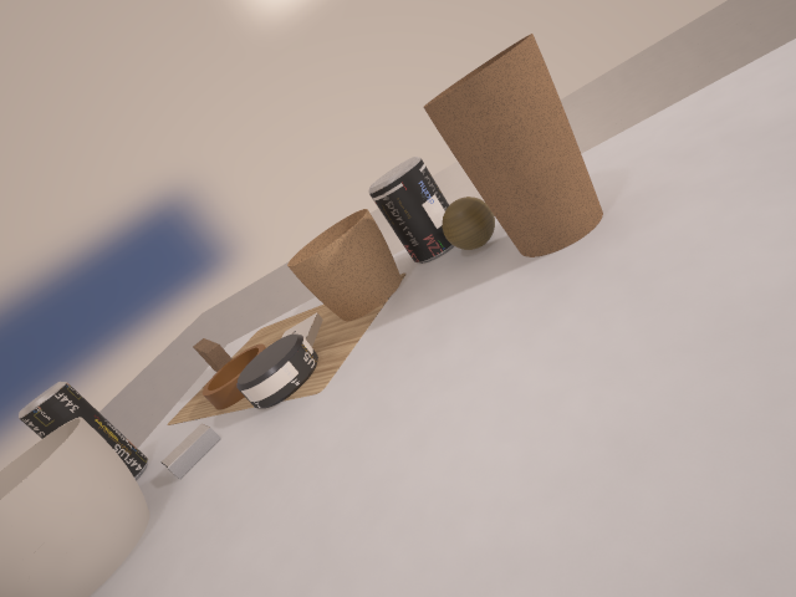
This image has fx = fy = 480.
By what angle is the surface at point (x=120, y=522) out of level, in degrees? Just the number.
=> 74
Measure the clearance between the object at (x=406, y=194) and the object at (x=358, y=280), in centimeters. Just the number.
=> 1.3
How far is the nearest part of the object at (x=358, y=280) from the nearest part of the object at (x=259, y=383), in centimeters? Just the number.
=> 5.1
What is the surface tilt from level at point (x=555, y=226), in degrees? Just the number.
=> 85
